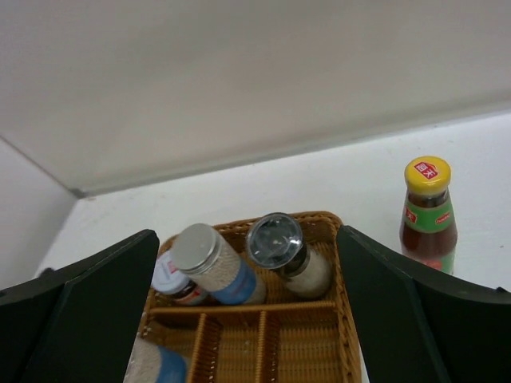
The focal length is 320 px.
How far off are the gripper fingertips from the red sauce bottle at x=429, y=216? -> Approximately 0.192 metres.
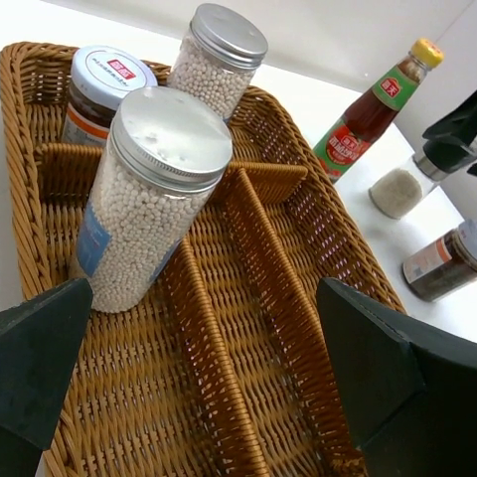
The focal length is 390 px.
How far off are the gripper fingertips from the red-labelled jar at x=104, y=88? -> Approximately 0.179 metres.
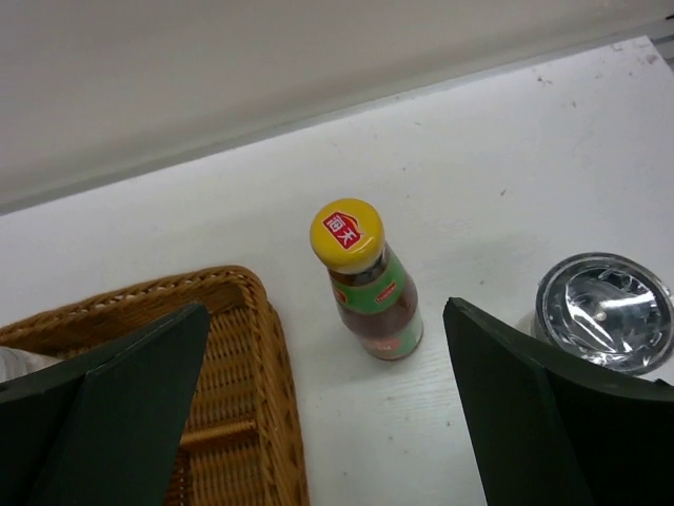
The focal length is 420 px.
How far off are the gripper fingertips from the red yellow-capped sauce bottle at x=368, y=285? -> Approximately 0.057 metres.
